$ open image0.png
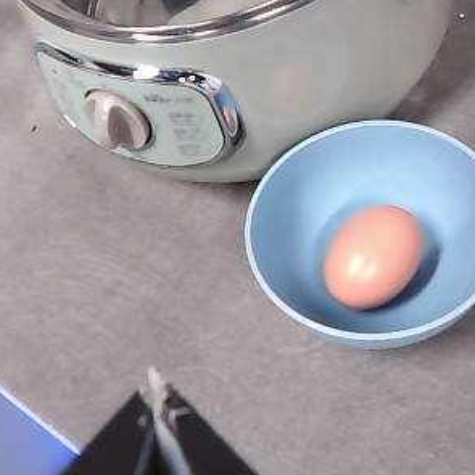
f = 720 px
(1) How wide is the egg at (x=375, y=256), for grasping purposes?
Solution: 5.7 cm
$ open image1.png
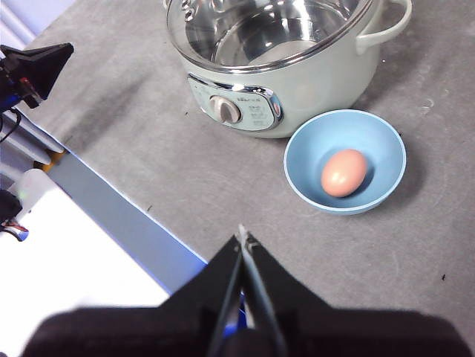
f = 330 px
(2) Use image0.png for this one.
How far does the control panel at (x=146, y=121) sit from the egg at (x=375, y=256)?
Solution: 13.5 cm
